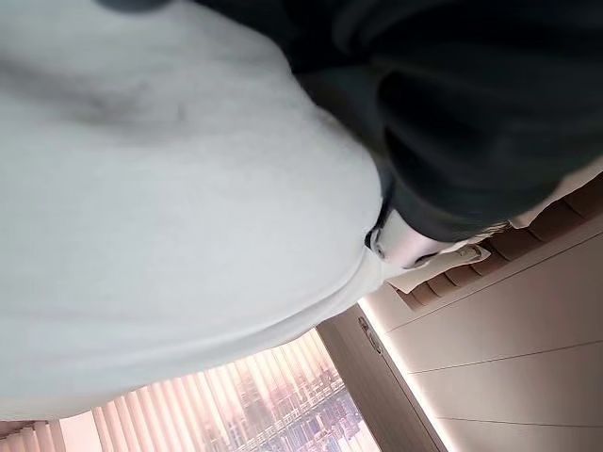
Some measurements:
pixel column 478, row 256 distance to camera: 47.3 in
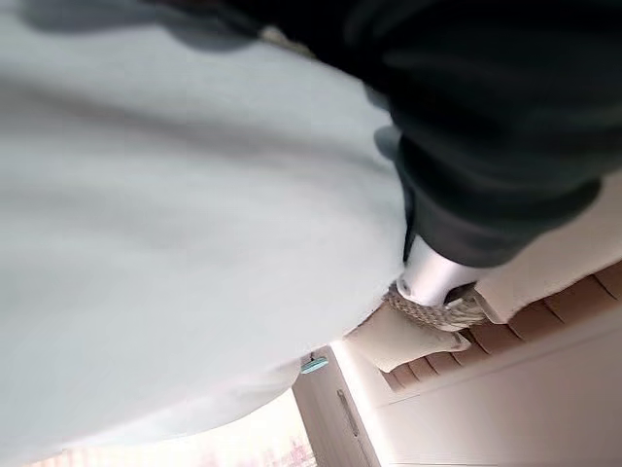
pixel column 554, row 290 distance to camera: 35.0 in
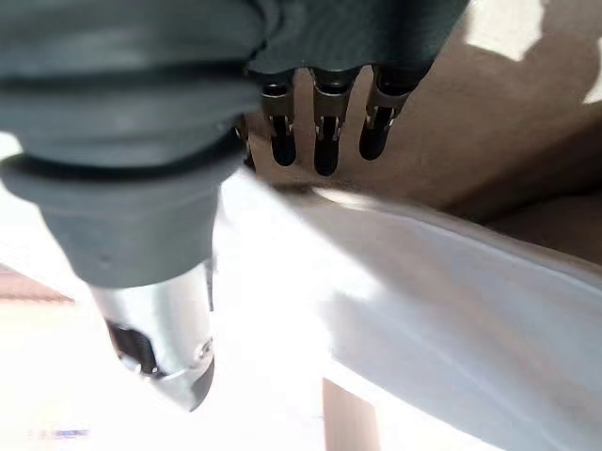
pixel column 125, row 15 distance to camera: 1.9 in
